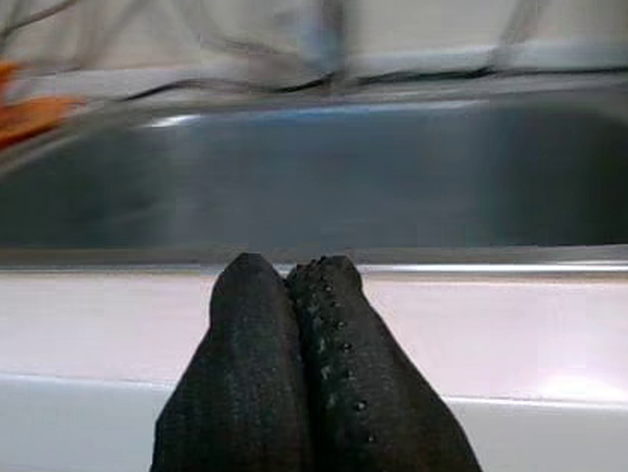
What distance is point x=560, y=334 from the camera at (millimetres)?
180

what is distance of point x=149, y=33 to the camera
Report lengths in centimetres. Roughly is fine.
67

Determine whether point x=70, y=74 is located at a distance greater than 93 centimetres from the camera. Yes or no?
No

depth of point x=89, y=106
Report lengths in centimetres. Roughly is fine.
65

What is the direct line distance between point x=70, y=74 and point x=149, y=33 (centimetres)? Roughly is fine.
11

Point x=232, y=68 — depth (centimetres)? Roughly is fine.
67

